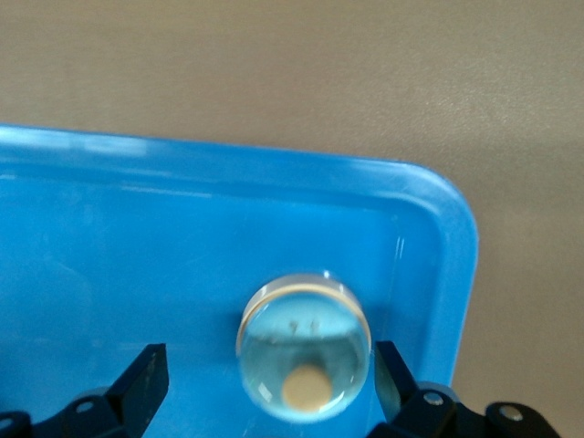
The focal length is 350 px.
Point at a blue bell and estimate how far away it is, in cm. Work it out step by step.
Position in the image: (303, 347)
Opposite edges: (288, 275), (319, 420)
Span in pixels = √((319 − 288)² + (420 − 275)²) = 148 px
Actual span ≈ 6.2 cm
Distance from the camera = focal length × actual span / span in pixels = 350 × 6.2 / 148 = 14.7 cm
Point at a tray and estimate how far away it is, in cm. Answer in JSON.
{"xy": [438, 275], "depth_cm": 14.4}
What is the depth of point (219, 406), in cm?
19.0
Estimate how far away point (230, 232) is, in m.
0.170
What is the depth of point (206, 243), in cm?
17.1
